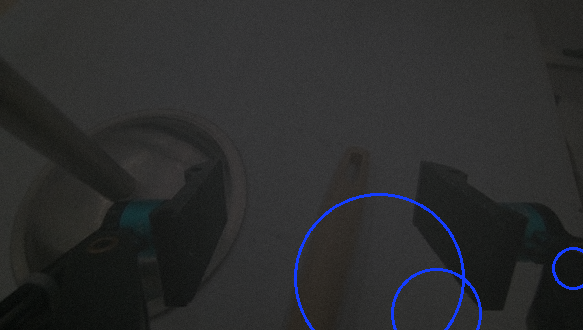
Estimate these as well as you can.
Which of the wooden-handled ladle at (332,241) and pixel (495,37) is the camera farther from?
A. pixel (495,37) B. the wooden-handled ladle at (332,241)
A. pixel (495,37)
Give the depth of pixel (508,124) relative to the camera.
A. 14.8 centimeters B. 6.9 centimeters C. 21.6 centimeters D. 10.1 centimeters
C. 21.6 centimeters
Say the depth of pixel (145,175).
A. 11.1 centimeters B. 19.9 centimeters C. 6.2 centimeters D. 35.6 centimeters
B. 19.9 centimeters
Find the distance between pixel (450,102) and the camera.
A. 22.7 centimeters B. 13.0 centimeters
A. 22.7 centimeters
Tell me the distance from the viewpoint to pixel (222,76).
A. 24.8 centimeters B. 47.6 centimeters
A. 24.8 centimeters
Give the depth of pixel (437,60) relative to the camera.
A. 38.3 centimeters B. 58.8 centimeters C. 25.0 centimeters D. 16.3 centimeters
C. 25.0 centimeters
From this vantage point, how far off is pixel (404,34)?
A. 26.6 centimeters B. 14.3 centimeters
A. 26.6 centimeters
